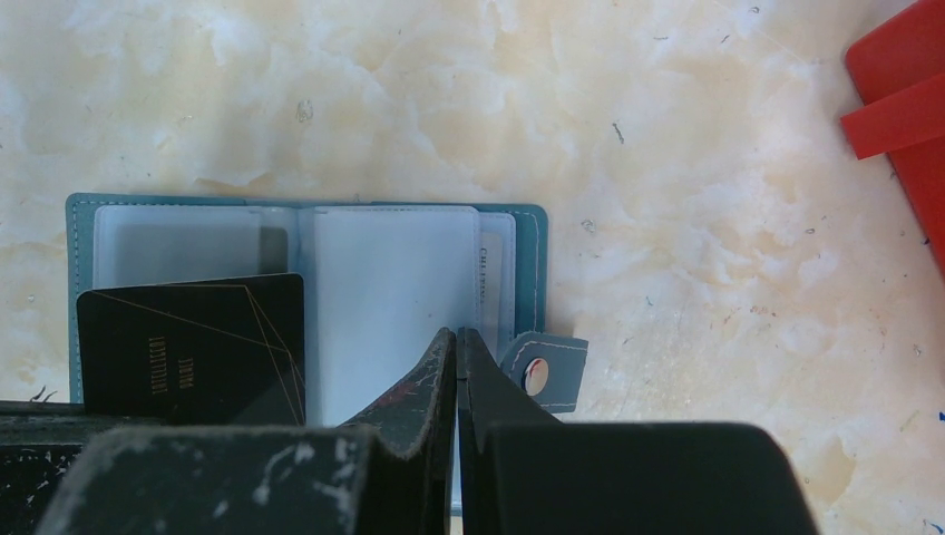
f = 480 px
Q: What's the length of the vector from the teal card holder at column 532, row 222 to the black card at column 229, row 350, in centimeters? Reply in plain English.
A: approx 9.7 cm
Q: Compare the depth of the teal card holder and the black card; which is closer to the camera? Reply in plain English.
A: The black card sits closer.
